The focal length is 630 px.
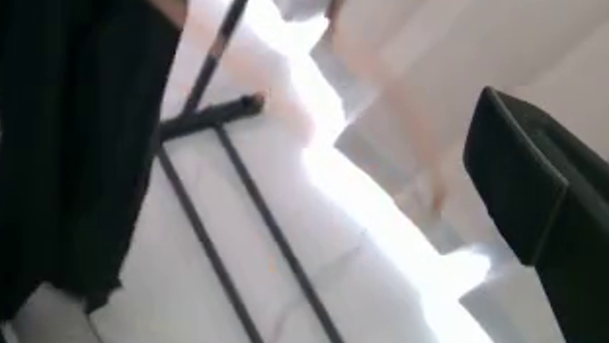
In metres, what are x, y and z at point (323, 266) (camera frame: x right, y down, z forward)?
(0.029, 0.175, 1.227)

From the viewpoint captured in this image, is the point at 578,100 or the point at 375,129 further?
the point at 375,129

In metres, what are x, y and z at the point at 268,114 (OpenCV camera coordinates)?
(-0.079, -0.122, 1.337)

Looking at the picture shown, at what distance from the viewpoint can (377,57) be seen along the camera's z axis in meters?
1.313

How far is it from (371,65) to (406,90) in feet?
0.368

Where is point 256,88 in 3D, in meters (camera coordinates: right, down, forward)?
(-0.105, -0.178, 1.355)

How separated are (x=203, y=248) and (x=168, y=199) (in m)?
0.111

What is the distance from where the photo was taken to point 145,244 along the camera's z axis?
43.34 inches

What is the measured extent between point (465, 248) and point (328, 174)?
11.36 inches

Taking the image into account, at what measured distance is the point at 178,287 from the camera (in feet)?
3.572

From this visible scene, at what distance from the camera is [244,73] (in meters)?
1.360

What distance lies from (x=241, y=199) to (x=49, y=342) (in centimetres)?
53.6

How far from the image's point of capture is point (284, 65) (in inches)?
55.62

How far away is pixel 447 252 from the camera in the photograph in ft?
4.247

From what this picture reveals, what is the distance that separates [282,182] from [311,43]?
36.5 cm

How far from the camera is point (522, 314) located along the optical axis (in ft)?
3.976

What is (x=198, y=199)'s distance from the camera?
118.1 cm

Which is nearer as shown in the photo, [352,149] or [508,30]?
[508,30]

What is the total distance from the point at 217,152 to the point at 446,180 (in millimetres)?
432

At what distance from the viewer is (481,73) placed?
1.133m
